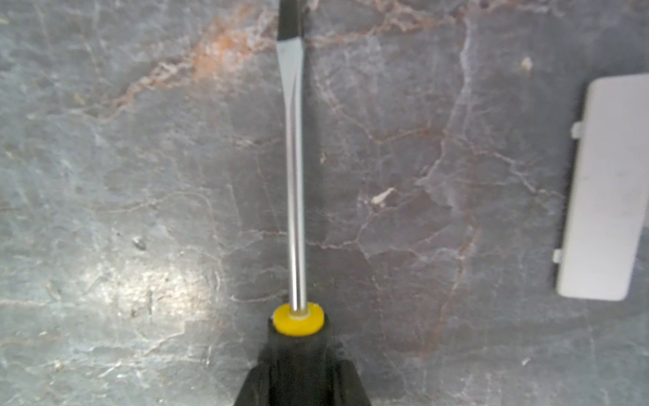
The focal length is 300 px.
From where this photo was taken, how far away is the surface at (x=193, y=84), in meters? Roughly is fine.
About 0.08 m.
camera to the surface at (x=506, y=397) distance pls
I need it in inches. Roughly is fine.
About 4 in.
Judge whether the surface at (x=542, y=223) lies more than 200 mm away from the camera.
No.
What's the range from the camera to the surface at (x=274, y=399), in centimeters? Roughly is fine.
About 8 cm.
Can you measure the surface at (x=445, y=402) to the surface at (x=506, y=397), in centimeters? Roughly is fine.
About 2 cm.
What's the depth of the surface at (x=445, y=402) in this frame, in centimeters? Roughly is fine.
About 10 cm.
